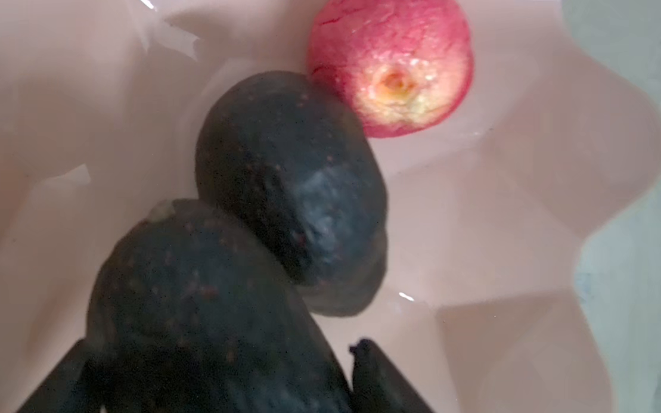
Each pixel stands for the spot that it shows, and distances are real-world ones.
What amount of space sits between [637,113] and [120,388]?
196 millimetres

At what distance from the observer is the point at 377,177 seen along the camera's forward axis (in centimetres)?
12.6

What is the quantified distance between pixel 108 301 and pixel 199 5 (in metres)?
0.109

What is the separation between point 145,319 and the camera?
7.3cm

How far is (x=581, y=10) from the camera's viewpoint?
0.257m

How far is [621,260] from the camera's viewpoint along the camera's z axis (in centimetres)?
29.5

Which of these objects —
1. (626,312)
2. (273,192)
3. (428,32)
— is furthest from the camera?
(626,312)

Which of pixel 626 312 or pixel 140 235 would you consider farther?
pixel 626 312

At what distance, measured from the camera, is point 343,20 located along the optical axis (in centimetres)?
13.5

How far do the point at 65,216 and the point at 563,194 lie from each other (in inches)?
7.56

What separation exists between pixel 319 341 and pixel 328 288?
0.101ft

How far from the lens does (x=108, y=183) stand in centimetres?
12.6

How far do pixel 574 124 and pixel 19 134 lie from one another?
20.6 cm

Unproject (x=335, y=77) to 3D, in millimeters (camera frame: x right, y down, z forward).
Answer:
(1, -42, 138)

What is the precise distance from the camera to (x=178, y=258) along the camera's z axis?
0.077 m

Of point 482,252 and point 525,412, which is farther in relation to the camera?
point 482,252

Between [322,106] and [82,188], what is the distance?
0.083 metres

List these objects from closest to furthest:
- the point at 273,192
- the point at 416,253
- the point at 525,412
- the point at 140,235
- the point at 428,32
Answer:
the point at 140,235, the point at 273,192, the point at 428,32, the point at 525,412, the point at 416,253

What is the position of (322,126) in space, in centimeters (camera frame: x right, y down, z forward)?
(-0.3, -2.1, 11.4)

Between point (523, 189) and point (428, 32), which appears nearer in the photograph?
point (428, 32)

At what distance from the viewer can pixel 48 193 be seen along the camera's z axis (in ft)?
0.363

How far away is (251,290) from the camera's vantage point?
0.265 ft

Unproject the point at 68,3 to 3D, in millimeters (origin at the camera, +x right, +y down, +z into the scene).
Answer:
(-80, -58, 102)
